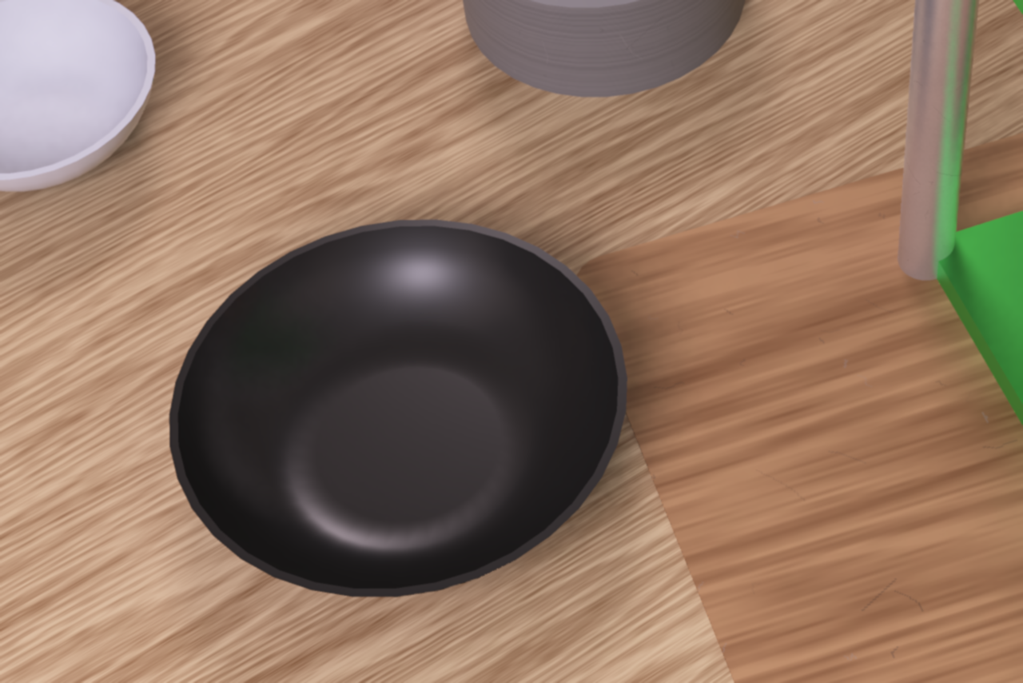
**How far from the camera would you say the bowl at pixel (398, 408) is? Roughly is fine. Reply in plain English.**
74 centimeters or so.

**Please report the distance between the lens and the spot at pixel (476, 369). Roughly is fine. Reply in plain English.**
Around 75 centimeters.

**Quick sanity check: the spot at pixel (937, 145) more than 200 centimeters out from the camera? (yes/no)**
No.

